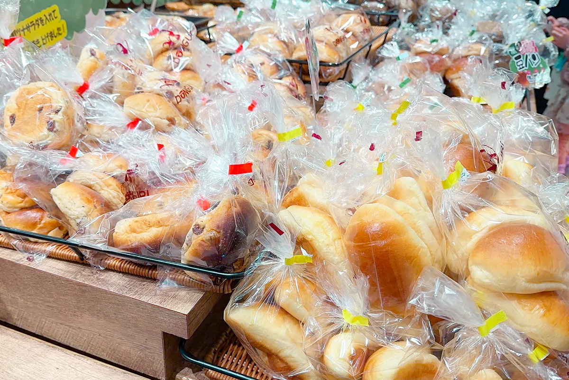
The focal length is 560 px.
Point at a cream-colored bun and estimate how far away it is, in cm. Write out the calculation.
Pixel: (386, 254)
Edge pixels: (368, 205), (404, 310)
Apparent span = √((404 - 368)² + (310 - 205)²) = 111 px
Real span ≈ 11.0 cm
Depth = focal length × real span / apparent span = 560 × 11.0 / 111 = 55.5 cm
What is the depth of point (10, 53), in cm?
80.4
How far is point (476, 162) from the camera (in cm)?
65.1
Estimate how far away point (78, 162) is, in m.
0.712
